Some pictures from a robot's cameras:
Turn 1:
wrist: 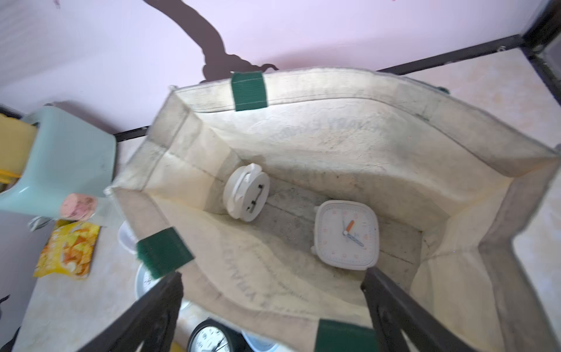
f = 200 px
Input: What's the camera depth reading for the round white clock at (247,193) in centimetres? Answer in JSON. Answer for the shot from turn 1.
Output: {"estimate_cm": 32.0}
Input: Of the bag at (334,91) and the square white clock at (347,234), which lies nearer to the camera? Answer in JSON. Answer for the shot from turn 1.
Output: {"estimate": "bag"}
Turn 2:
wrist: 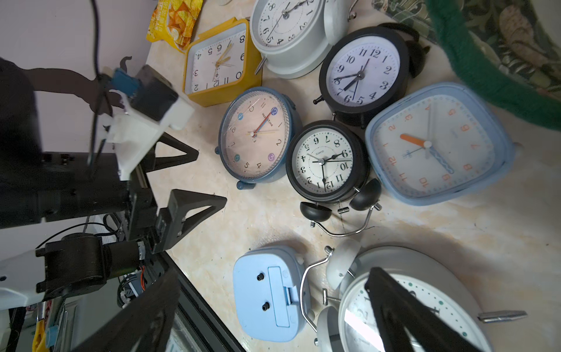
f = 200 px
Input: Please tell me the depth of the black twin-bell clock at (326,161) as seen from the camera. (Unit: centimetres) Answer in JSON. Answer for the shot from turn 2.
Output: {"estimate_cm": 21.2}
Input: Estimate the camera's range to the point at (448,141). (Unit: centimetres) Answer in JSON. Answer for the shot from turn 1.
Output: {"estimate_cm": 15.9}
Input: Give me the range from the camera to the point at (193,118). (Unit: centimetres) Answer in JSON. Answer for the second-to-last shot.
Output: {"estimate_cm": 24.8}
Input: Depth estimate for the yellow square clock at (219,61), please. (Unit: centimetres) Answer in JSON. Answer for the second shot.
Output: {"estimate_cm": 34.5}
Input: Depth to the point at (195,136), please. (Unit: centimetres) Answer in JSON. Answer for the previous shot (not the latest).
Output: {"estimate_cm": 26.1}
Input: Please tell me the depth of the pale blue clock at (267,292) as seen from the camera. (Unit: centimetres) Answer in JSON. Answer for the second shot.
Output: {"estimate_cm": 23.1}
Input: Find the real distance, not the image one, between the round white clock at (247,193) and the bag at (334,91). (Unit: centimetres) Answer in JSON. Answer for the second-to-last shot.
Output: {"estimate_cm": 19.3}
